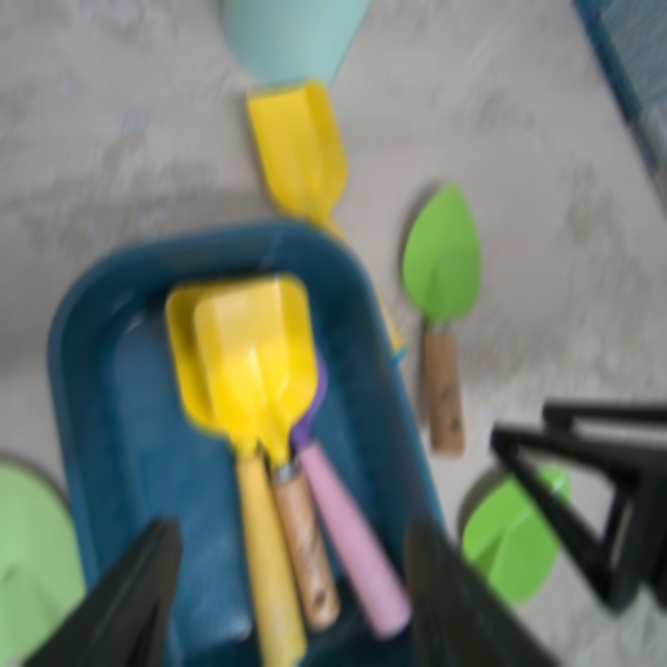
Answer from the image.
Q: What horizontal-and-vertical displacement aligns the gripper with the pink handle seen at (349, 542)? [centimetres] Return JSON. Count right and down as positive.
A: {"right_cm": 3.2, "down_cm": 11.1}
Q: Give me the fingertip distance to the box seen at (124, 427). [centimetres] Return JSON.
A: {"value_cm": 15.5}
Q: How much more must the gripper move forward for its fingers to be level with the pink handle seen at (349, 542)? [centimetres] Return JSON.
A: {"value_cm": 7.4}
